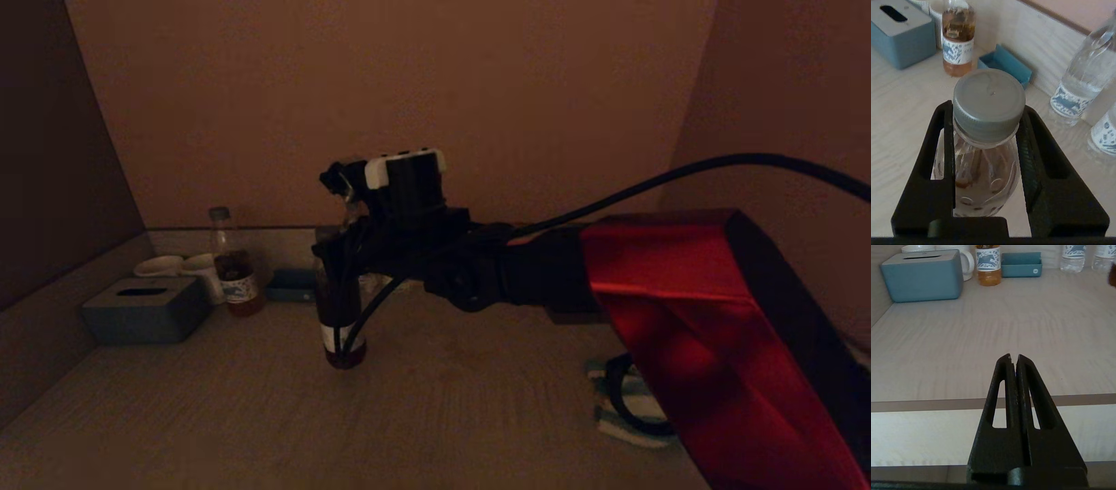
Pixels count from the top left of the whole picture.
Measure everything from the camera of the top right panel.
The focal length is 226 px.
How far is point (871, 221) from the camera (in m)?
0.314
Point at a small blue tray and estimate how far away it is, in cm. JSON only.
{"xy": [1005, 64], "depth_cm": 49.1}
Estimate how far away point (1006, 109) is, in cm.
10.6
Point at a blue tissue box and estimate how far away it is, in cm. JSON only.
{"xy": [896, 29], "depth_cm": 45.1}
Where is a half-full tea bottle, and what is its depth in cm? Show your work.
Position in the image: (958, 38)
Opposite edges: (941, 35), (974, 34)
Size in pixels = √((974 - 941)² + (35 - 34)²) = 33 px
Real size ≈ 6.3 cm
Depth = focal length × real size / size in pixels = 226 × 6.3 / 33 = 43.1 cm
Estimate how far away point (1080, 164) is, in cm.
38.0
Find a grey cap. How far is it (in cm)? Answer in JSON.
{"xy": [989, 101], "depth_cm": 10.8}
